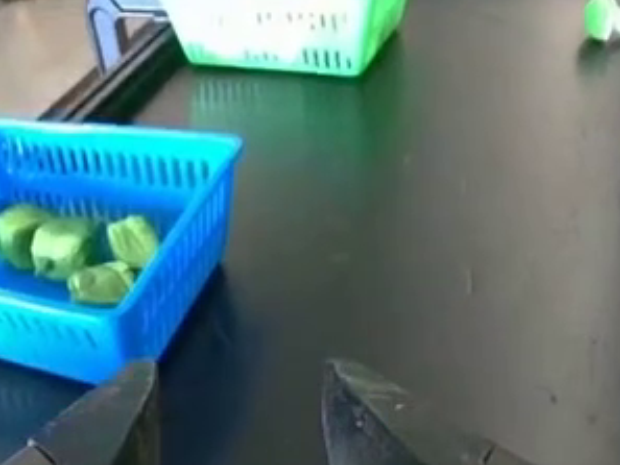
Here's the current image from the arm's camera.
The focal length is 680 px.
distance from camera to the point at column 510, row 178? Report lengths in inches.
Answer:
13.7 in or so.
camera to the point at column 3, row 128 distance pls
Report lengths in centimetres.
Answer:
About 31.6 cm.
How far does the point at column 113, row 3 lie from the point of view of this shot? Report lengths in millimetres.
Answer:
Roughly 531 mm from the viewpoint.
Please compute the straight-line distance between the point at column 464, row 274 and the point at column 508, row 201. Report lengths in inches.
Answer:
Straight line: 2.2 in.
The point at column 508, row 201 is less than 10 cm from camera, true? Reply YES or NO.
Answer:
NO
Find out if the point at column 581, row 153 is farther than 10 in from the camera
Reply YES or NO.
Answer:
YES
